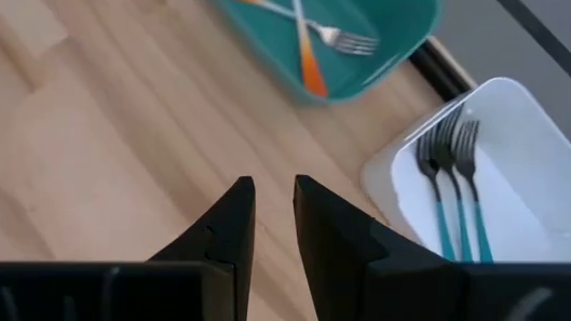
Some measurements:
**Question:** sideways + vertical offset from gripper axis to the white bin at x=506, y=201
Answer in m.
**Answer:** Right 0.247 m and down 0.132 m

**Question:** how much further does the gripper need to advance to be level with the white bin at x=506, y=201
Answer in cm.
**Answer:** 19.9 cm

